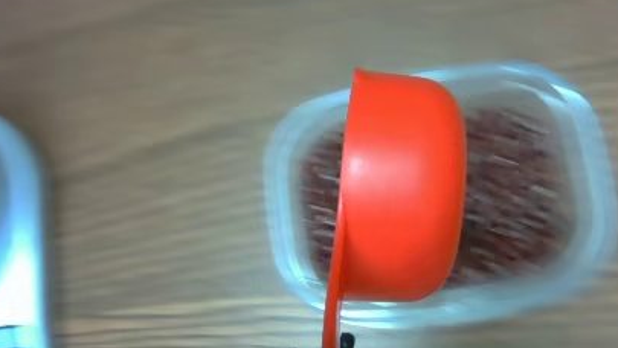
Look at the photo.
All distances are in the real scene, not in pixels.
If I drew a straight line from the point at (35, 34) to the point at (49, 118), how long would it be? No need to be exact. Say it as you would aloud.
seven centimetres
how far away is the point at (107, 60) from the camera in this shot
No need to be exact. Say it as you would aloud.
thirty-eight centimetres
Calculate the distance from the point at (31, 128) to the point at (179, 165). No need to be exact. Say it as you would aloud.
twelve centimetres
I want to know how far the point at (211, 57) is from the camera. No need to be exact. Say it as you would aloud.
thirty-six centimetres
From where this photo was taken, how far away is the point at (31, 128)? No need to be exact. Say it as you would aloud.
thirty-eight centimetres
